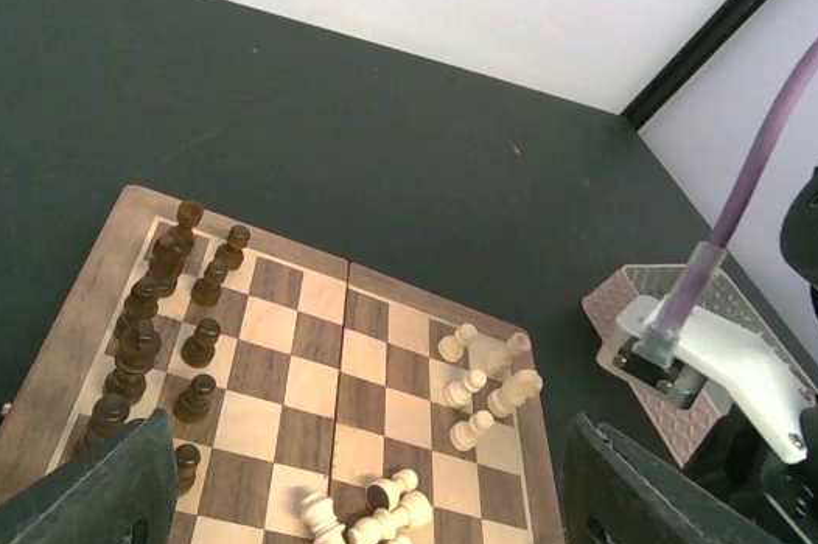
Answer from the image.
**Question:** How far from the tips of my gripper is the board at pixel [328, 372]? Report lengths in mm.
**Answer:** 242 mm.

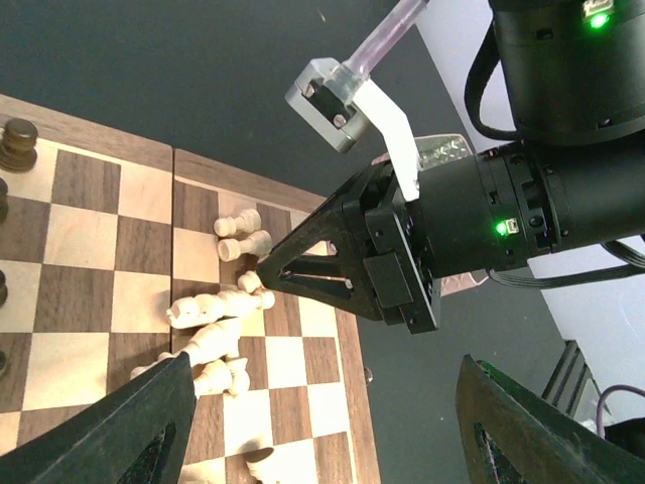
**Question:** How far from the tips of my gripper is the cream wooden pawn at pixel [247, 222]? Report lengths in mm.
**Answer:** 175 mm.

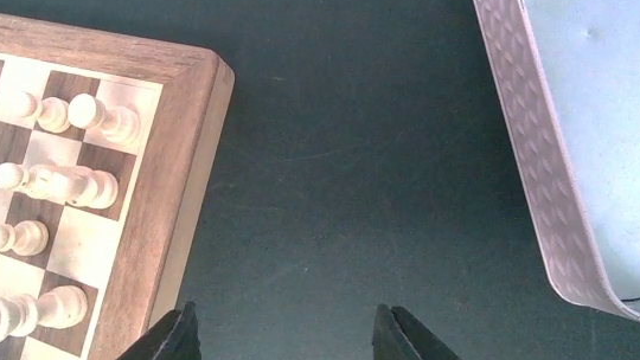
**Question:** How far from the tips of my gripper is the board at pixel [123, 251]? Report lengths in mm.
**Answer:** 126 mm.

